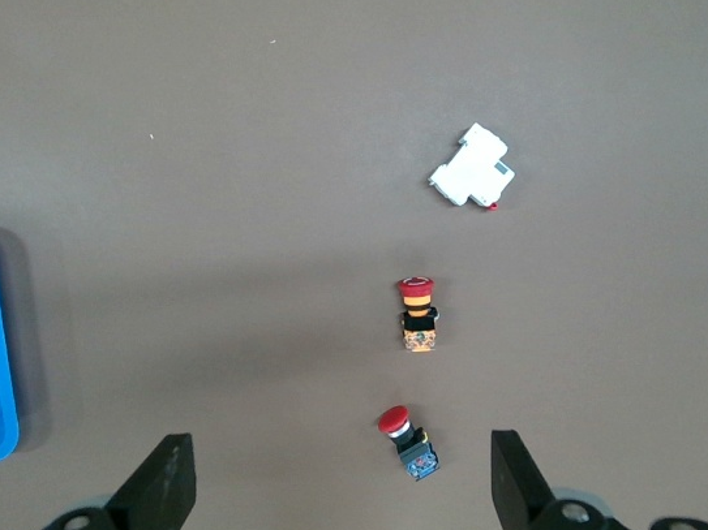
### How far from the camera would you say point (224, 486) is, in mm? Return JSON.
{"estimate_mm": 607}

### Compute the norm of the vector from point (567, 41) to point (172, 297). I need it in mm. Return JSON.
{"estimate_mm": 515}

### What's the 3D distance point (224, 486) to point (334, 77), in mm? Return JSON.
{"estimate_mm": 488}

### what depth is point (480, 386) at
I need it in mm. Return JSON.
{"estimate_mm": 576}

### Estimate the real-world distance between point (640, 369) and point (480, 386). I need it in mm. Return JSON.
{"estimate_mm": 186}

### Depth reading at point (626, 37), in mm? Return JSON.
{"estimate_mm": 516}

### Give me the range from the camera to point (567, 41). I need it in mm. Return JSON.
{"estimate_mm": 520}

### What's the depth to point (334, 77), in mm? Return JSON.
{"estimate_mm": 537}

